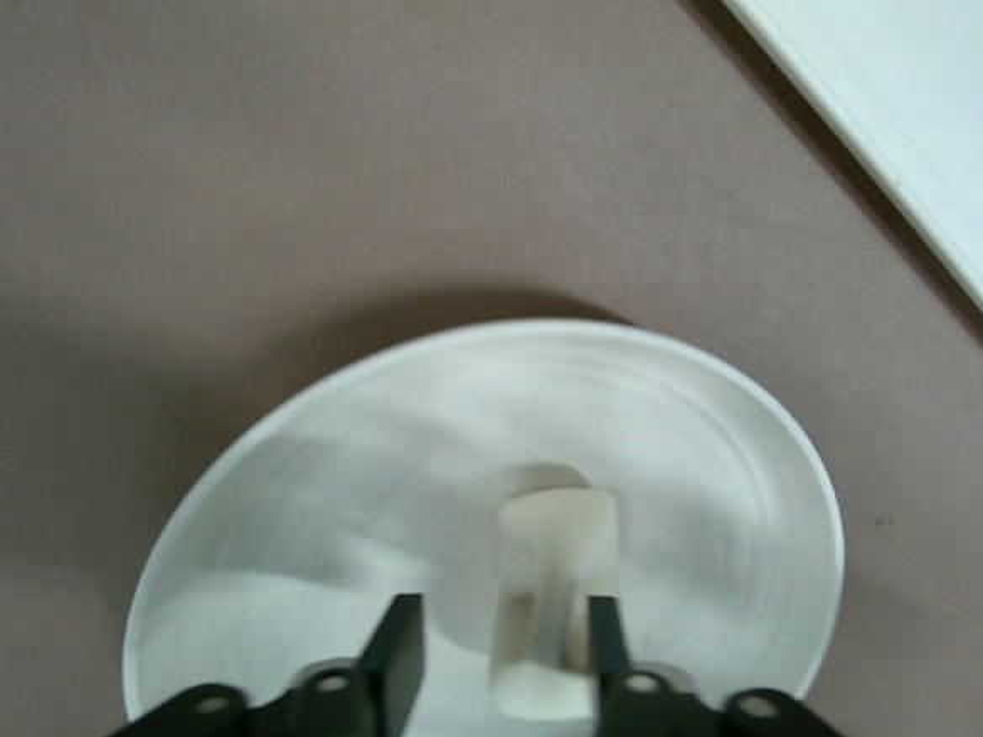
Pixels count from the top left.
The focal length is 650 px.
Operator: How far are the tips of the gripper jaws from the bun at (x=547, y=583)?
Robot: 2.5cm
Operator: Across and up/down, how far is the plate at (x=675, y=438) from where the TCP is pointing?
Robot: right by 4.4cm; up by 5.5cm
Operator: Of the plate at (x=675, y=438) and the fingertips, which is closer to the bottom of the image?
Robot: the fingertips
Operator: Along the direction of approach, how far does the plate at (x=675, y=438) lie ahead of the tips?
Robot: 0.7cm
